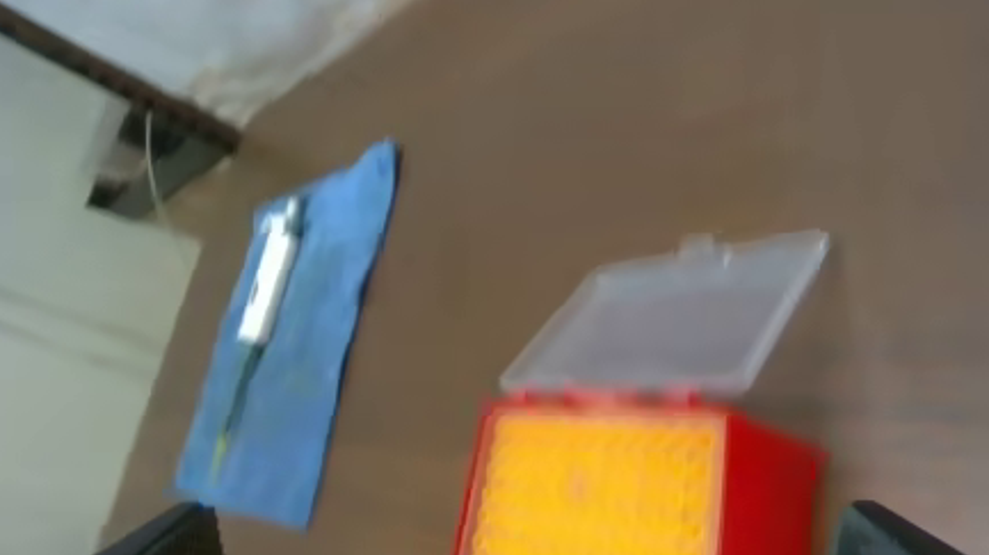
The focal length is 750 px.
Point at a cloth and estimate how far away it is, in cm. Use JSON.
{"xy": [266, 485], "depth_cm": 58.2}
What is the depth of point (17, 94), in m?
1.580
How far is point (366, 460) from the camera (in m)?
0.491
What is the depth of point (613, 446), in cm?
26.0
